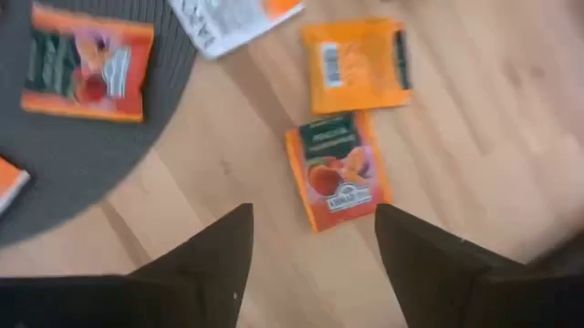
the orange sachet located at (359, 80) horizontal side vs hand - Right.
the orange sachet located at (359, 80) distance from viewpoint - 21.1 cm.
in-hand camera vertical offset from the gripper's centerline to the orange sachet located at (359, 80) - Up: 3.9 cm.
